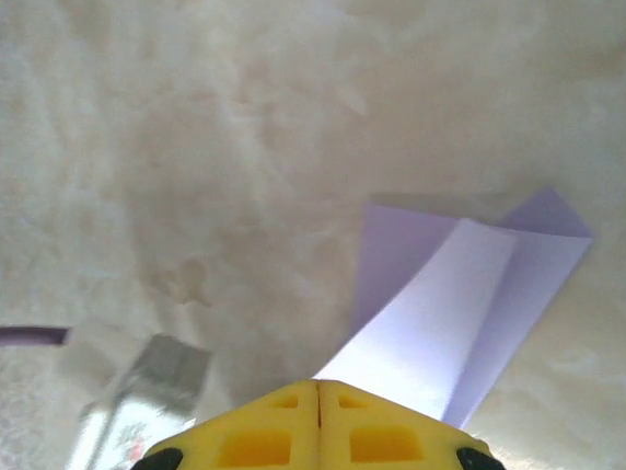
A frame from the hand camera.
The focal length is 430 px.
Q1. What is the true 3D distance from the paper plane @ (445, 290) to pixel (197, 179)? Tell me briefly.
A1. Estimated: 153 millimeters.

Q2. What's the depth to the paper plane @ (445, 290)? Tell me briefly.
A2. Looks like 149 millimeters.

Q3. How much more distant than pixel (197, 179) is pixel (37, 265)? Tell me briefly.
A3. 171 millimeters.

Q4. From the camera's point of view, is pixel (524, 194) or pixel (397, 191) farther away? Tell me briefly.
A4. Farther: pixel (397, 191)

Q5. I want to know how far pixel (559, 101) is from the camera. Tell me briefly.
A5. Somewhere near 125 millimeters.

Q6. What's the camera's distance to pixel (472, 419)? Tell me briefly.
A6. 145 millimeters from the camera.

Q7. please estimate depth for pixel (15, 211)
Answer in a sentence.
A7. It's 450 millimeters away.

